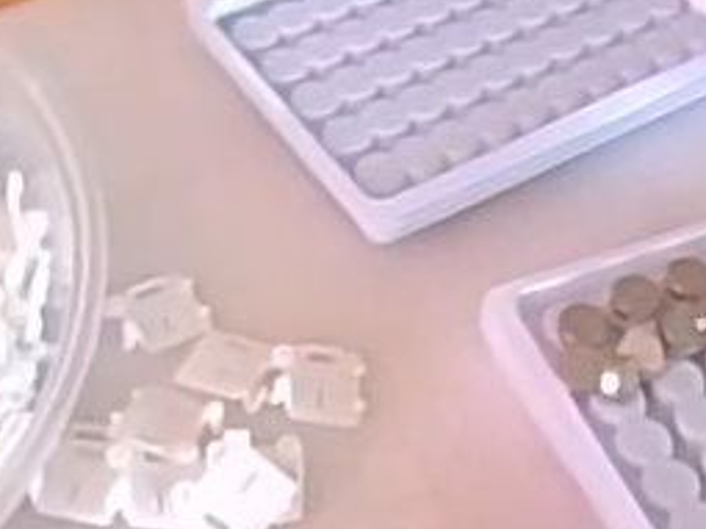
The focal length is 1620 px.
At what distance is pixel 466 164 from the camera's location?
1.336ft

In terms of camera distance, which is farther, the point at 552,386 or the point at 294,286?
the point at 294,286

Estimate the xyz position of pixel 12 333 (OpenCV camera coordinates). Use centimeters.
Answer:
(-7.4, 1.5, 35.9)

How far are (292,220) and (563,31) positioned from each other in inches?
3.85

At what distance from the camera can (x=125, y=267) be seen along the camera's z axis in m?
0.394

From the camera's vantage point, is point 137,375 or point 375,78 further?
point 375,78

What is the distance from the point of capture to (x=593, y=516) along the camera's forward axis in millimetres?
346

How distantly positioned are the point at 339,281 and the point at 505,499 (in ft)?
0.236

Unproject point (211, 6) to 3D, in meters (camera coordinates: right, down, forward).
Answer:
(-0.038, -0.070, 0.441)

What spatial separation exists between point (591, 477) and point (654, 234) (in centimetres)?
7.9

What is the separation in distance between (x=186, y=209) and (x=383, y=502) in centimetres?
9.6

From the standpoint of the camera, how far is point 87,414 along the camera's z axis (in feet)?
1.187

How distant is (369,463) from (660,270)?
8.2 centimetres

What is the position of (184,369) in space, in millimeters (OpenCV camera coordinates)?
(-38, 24, 372)

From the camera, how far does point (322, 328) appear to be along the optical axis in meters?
0.385

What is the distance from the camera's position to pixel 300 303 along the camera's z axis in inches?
15.34

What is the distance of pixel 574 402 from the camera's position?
0.352 m

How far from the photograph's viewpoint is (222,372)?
372 mm

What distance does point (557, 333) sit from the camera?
365 mm

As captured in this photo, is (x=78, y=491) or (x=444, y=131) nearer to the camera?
(x=78, y=491)
